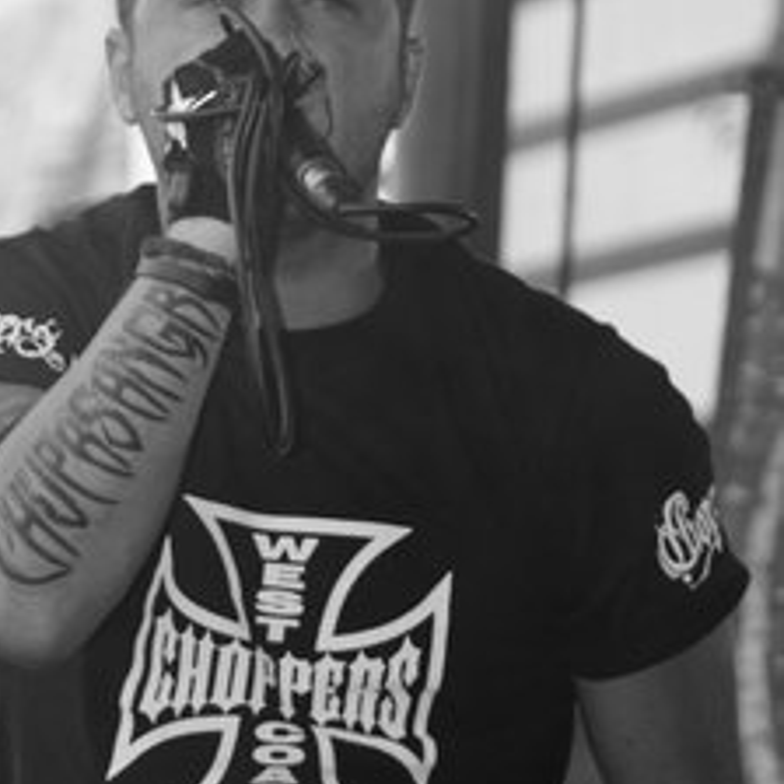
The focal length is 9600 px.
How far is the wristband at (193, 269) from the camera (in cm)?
513.0
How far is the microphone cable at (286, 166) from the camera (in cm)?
513.0
